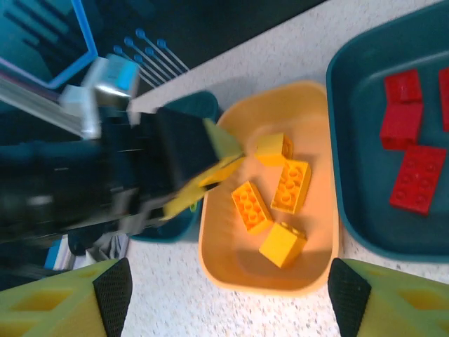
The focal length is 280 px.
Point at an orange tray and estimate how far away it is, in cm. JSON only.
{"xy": [292, 109], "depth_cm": 37.4}
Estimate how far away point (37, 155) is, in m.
0.15
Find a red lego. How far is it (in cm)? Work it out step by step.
Location: (415, 186)
Endpoints: (407, 210), (427, 146)
Size in pixels = sqrt((427 - 407)^2 + (210 - 146)^2) = 67 px
Actual size ≈ 6.6 cm
Distance = focal length * actual size / size in pixels = 280 * 6.6 / 67 = 27.6 cm
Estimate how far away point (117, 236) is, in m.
0.53
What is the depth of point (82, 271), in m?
0.08
